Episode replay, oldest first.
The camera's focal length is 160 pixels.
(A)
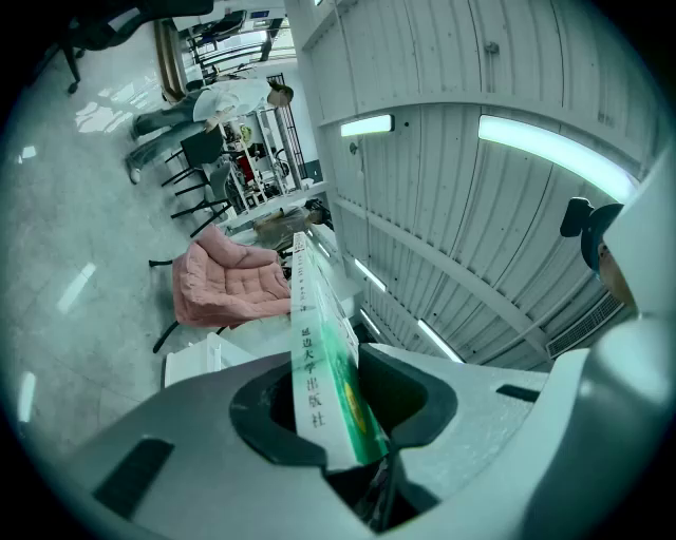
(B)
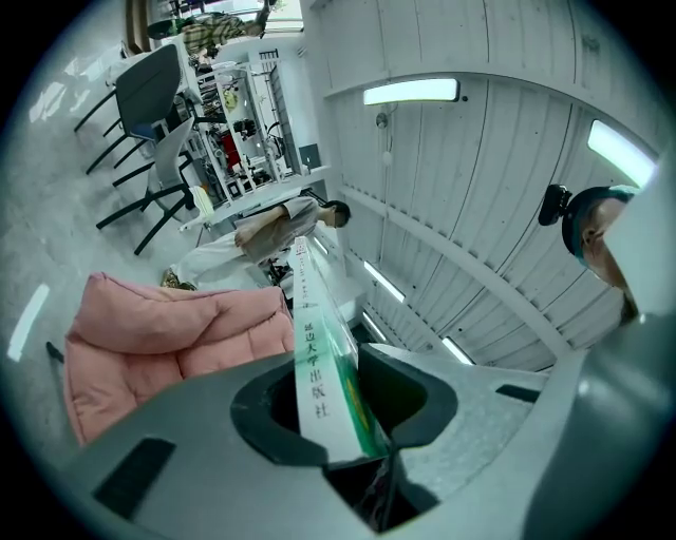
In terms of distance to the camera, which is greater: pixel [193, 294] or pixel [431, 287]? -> pixel [431, 287]
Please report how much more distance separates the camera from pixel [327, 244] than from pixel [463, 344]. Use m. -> 2.92 metres
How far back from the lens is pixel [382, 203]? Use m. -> 2.56 metres
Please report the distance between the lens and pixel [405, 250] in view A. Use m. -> 2.75 metres
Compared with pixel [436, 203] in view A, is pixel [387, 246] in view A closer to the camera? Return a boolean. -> false
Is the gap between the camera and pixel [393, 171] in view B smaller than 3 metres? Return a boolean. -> true
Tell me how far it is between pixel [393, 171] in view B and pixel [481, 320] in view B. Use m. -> 2.47 metres
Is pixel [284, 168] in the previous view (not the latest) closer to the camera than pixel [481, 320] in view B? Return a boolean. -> false
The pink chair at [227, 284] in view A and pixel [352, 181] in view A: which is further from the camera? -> pixel [352, 181] in view A
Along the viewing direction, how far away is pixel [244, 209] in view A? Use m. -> 3.24 metres
